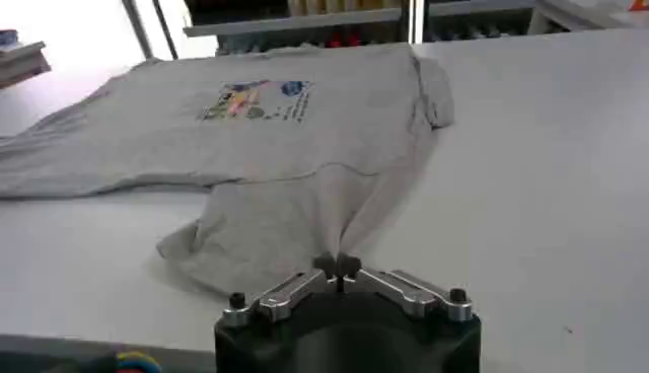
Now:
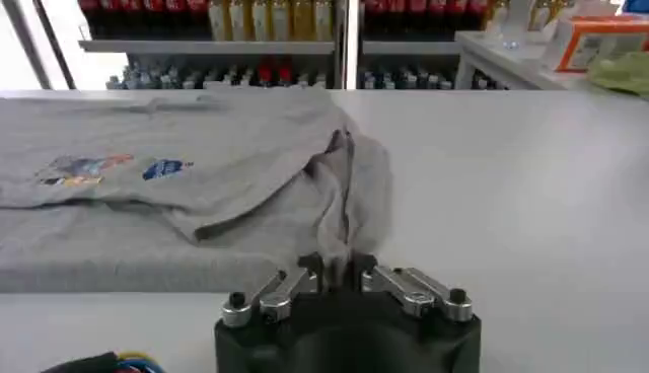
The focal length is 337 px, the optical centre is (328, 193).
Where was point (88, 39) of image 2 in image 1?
[189, 25]
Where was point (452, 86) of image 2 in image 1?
hidden
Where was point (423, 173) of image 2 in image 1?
[461, 101]
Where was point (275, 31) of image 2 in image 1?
[345, 2]
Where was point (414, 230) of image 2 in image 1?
[445, 134]
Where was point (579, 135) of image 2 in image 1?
[622, 66]
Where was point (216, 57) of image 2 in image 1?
[291, 32]
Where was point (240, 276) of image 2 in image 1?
[324, 155]
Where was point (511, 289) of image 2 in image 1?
[510, 164]
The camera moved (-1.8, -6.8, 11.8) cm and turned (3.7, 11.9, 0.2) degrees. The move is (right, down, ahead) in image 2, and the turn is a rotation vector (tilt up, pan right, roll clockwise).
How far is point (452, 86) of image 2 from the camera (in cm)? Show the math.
Match in image 1: hidden, so can't triangulate
Depth by eye ≈ 127.9 cm
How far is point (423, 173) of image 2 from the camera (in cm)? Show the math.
Match in image 1: (461, 101)
Lens distortion: small
With the camera's turn undone = (461, 101) rotated by (-3.7, -11.9, -0.2) degrees = (384, 128)
Disparity in y = 128 - 173 = -45 px
Pixels from centre = 128 - 193 = -65 px
Depth = (focal length * move down - pixels from centre * move ahead) / disparity = (337 * (-6.8) - (-65) * 11.8) / (-45) = (-2291.6 - (-767)) / (-45) = -1524.6 / (-45) = 33.9 cm
